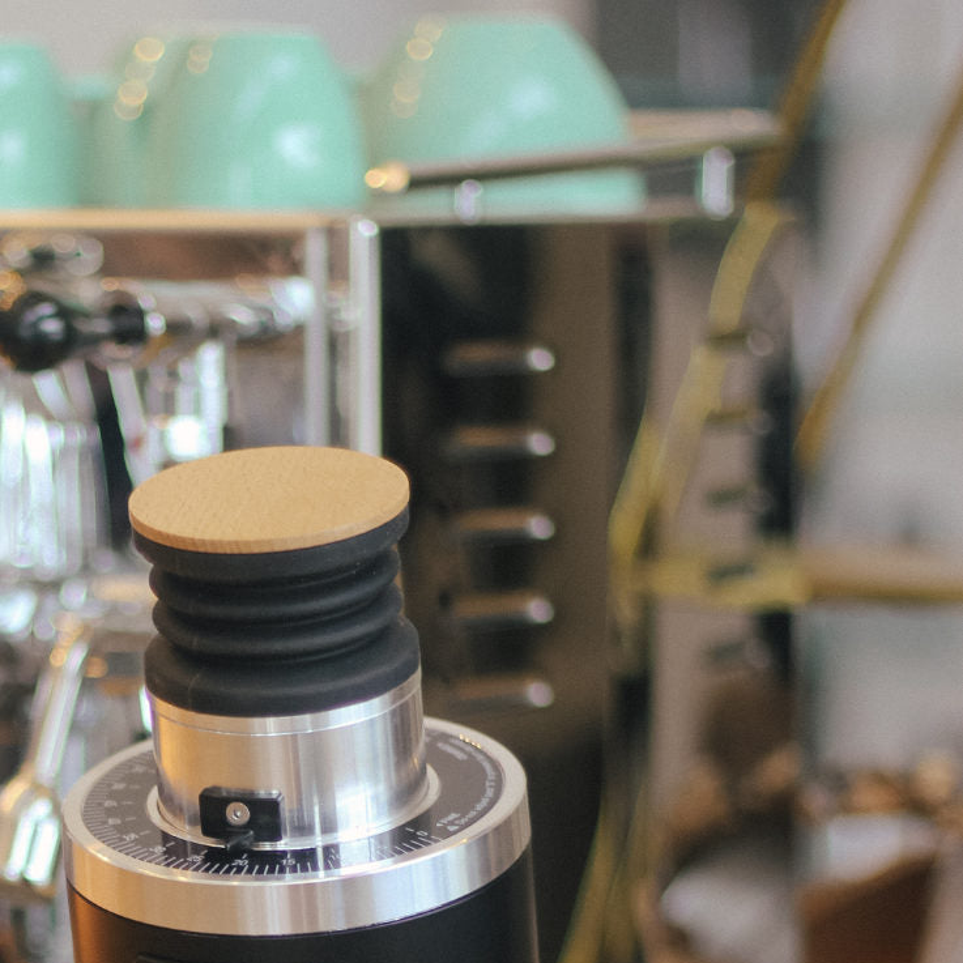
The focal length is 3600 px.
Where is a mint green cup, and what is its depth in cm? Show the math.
Pixel: (499, 110)
Endpoints: (376, 73), (640, 180)
Span in pixels = √((640 - 376)² + (180 - 73)²) = 285 px
True span ≈ 9.5 cm
Distance from the camera = focal length · true span / span in pixels = 3600 · 9.5 / 285 = 120.0 cm
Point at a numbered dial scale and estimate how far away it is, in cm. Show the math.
Pixel: (299, 873)
Endpoints: (69, 869), (525, 831)
Span in pixels = √((525 - 69)² + (869 - 831)²) = 458 px
True span ≈ 10.8 cm
Distance from the camera = focal length · true span / span in pixels = 3600 · 10.8 / 458 = 84.9 cm
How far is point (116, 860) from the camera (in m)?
0.854
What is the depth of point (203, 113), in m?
1.147
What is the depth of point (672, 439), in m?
1.259
